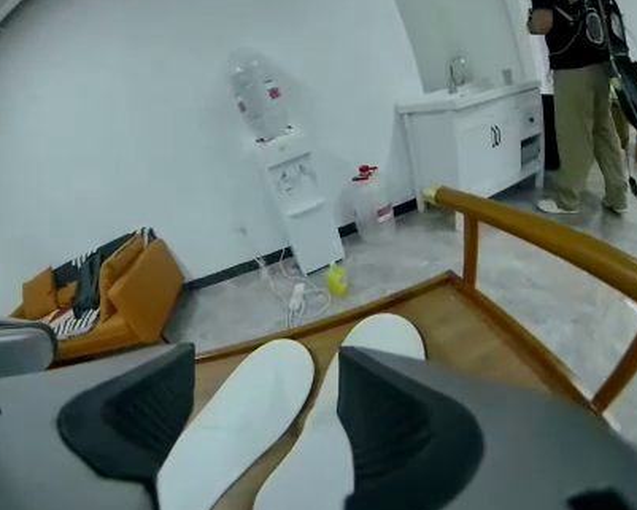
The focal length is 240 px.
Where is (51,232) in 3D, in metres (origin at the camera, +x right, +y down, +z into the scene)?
(-2.041, -0.125, 1.125)

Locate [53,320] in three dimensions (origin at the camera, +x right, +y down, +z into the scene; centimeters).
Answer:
(-179.7, 52.8, 100.9)

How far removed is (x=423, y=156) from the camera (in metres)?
1.51

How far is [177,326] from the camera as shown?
138.3cm

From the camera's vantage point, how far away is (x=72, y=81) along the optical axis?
756 millimetres

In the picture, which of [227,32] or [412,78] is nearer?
[227,32]

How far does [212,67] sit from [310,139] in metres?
0.75

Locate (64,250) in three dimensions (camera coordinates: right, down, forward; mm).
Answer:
(-1987, 13, 1226)

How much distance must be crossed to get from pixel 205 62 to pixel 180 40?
21.9 cm

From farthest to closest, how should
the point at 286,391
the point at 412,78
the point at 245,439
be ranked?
the point at 412,78
the point at 286,391
the point at 245,439

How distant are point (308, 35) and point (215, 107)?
2.384 ft

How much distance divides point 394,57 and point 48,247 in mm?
2994

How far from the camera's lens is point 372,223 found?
1584mm

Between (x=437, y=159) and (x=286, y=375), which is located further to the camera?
(x=437, y=159)

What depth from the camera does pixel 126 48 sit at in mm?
807

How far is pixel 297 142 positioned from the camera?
45.93 inches

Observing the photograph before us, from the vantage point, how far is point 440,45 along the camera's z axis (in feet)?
4.41

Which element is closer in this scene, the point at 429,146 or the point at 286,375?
the point at 286,375

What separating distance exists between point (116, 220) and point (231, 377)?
1678 mm

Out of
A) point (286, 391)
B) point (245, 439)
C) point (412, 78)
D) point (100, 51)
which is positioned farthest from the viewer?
point (412, 78)

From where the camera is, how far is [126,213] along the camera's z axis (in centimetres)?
128.6

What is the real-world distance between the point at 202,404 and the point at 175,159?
145.5 centimetres

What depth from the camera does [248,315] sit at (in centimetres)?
136.4
